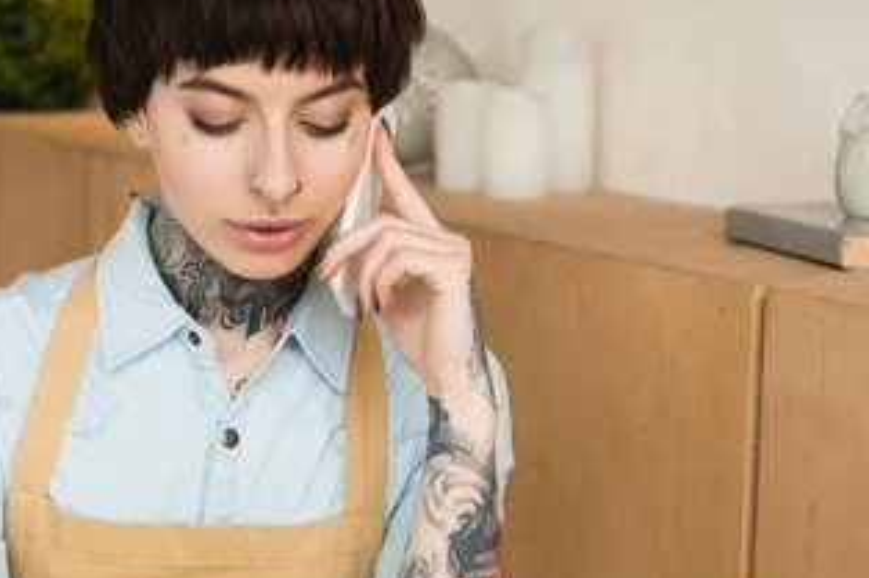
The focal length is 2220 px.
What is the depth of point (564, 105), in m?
2.557
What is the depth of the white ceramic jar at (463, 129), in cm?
259.0
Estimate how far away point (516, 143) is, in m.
2.502
